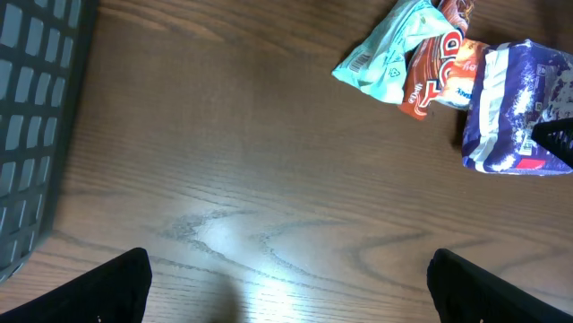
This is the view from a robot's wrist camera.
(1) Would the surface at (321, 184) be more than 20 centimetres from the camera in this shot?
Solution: Yes.
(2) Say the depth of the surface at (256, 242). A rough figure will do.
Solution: Maybe 35 centimetres.
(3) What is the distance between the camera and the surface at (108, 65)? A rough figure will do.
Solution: About 32 centimetres from the camera.
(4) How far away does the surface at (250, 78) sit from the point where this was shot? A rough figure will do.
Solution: Somewhere near 33 centimetres.
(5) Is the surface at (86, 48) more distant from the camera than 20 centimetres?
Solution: Yes.
